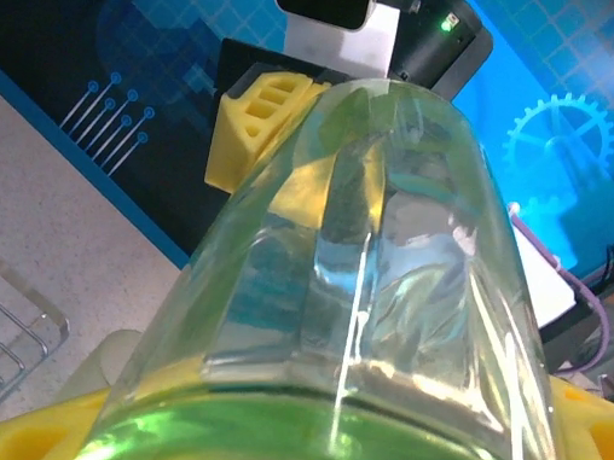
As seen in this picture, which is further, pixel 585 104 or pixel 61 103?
pixel 61 103

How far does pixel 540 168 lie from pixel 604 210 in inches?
4.76

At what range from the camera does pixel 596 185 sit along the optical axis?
694 millimetres

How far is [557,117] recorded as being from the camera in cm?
67.2

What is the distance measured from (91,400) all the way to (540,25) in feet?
2.380

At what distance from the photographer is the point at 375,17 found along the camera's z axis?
0.211 metres

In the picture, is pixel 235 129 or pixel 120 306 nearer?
pixel 235 129

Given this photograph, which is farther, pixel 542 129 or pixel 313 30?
pixel 542 129

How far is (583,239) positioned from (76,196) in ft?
2.545

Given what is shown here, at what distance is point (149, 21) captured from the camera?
0.716m

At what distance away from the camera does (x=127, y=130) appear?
77.7 cm

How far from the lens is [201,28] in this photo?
0.708 m

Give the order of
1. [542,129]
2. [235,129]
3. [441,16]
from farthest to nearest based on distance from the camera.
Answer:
1. [542,129]
2. [441,16]
3. [235,129]

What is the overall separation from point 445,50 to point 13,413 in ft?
0.865

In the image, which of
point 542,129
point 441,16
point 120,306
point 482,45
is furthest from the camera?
point 542,129

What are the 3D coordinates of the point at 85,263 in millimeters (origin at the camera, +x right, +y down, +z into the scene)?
(-294, 45, 625)

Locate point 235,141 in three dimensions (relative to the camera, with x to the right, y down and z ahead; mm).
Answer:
(-24, -30, 159)

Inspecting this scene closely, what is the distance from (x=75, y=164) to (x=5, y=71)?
0.200 metres

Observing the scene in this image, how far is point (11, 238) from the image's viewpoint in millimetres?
563

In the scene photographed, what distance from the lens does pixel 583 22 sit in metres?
0.628

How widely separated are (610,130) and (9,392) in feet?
2.656

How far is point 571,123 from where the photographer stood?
0.671 metres

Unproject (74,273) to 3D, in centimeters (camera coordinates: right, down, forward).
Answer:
(-29.6, 5.5, 60.0)
